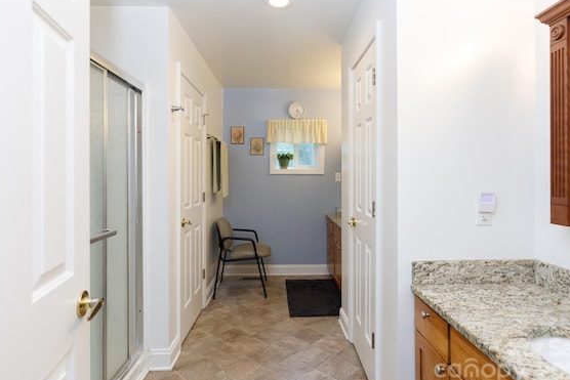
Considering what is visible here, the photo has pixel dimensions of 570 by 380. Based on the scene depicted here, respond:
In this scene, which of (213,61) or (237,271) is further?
(237,271)

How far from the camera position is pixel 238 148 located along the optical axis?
4.18 meters

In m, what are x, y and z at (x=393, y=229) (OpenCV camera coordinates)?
(0.50, 0.18, 1.46)

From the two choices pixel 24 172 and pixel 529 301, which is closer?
pixel 24 172

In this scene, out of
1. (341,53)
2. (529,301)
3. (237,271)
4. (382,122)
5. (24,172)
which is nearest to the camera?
(24,172)

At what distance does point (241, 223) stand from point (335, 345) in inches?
84.3

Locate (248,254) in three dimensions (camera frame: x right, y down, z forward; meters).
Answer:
(-0.39, 0.69, 3.44)

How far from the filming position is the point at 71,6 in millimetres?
820

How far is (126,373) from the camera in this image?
1902 mm

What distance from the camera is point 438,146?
4.55ft

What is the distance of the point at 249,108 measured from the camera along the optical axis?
13.6 feet

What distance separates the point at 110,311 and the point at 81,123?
129cm

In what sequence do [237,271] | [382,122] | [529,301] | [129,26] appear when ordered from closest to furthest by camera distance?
[529,301] < [382,122] < [129,26] < [237,271]

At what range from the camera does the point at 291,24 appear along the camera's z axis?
2.32m

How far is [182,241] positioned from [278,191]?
1911mm

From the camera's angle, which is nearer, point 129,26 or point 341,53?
point 129,26

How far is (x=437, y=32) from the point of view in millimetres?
1358

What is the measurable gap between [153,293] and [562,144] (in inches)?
91.0

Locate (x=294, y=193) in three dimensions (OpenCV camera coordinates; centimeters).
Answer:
(13, 4, 419)

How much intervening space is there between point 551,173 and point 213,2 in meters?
2.06

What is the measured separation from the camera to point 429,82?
136 cm

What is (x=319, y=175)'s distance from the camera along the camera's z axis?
4.19 m

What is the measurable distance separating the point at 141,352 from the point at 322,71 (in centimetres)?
298
